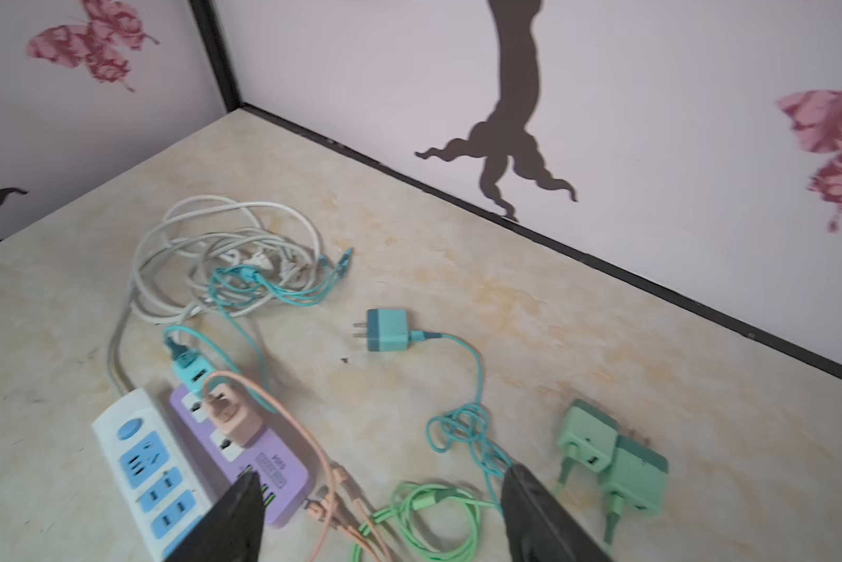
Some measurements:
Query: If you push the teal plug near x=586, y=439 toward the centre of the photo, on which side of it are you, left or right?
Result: Right
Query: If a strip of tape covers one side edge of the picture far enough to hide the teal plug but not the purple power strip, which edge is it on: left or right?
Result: Right
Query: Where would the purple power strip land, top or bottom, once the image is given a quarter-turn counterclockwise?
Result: Bottom
